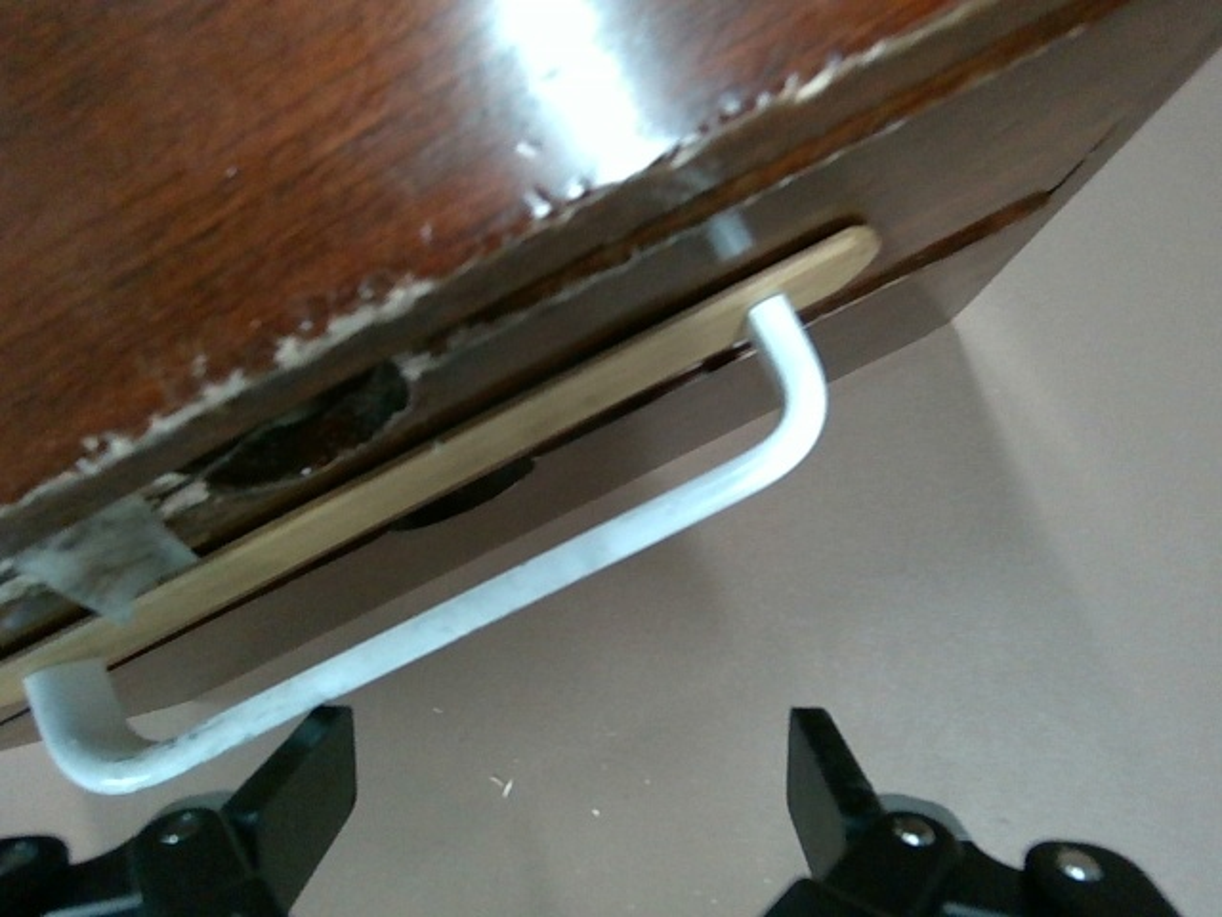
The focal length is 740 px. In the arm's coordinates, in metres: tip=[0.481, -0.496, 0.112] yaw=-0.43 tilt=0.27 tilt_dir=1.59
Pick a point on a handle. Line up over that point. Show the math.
Handle: at (90, 740)
Spot straight below the gripper: (628, 676)
Offset right in the image ≈ -0.087 m
Offset up in the image ≈ 0.009 m (measured in the arm's xy plane; from this camera angle, the point appears below the landing spot)
Image right, in the arm's axes = (cos(yaw), sin(yaw)) = (cos(-0.43), sin(-0.43)) = (0.909, -0.417)
Image up, in the arm's axes = (-sin(yaw), cos(yaw)) = (0.417, 0.909)
Move = offset right × image right + offset up × image up = -0.087 × (0.909, -0.417) + 0.009 × (0.417, 0.909) = (-0.075, 0.044) m
New position = tip + move = (0.481, -0.496) + (-0.075, 0.044) = (0.406, -0.452) m
Distance to move = √((-0.075)² + 0.044²) = 0.087 m
Lined up already (within 0.02 m)? 0.087 ≥ 0.02, so no
